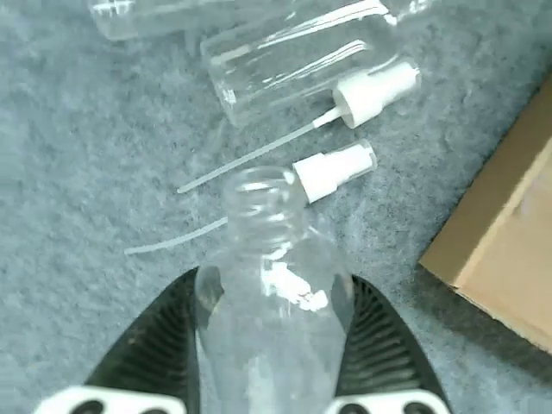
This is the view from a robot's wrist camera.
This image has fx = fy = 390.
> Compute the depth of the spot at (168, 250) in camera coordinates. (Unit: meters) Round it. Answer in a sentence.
The camera is separated from the spot at (168, 250) by 0.22 m.
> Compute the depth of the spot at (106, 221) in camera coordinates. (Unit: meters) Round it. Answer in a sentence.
The camera is separated from the spot at (106, 221) by 0.22 m.
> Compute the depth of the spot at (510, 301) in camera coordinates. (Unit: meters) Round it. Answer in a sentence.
The camera is separated from the spot at (510, 301) by 0.23 m.
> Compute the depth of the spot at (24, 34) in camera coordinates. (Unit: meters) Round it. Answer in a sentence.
The camera is separated from the spot at (24, 34) by 0.20 m.
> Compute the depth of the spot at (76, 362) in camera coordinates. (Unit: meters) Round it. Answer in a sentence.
The camera is separated from the spot at (76, 362) by 0.23 m.
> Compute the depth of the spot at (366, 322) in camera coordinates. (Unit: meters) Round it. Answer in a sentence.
The camera is separated from the spot at (366, 322) by 0.10 m.
